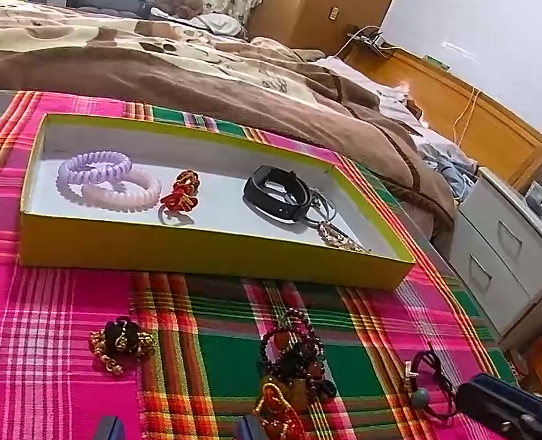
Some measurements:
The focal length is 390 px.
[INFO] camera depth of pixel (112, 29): 1005 mm
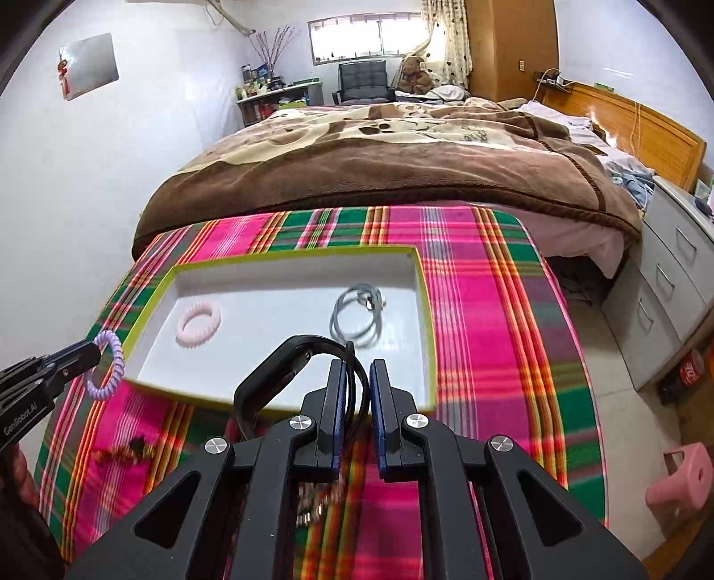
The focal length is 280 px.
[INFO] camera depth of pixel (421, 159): 645 mm
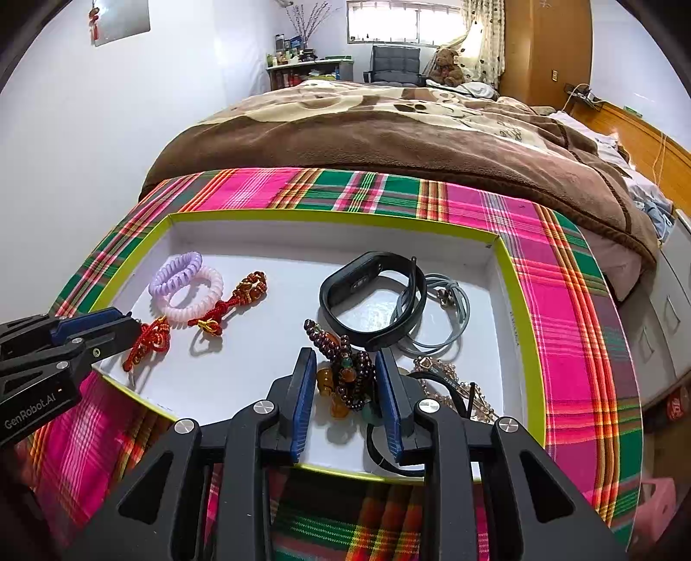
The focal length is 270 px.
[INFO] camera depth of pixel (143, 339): 133 mm
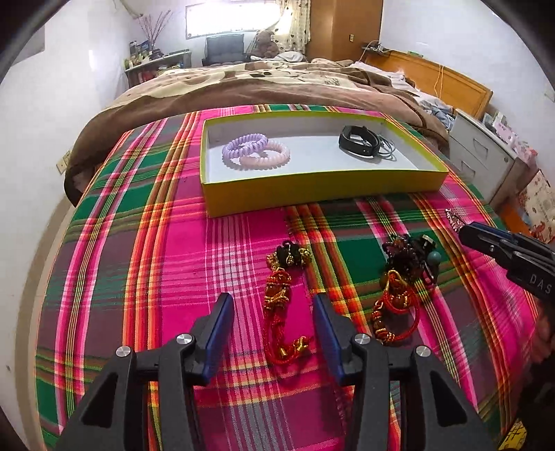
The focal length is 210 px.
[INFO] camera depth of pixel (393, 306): 109 mm
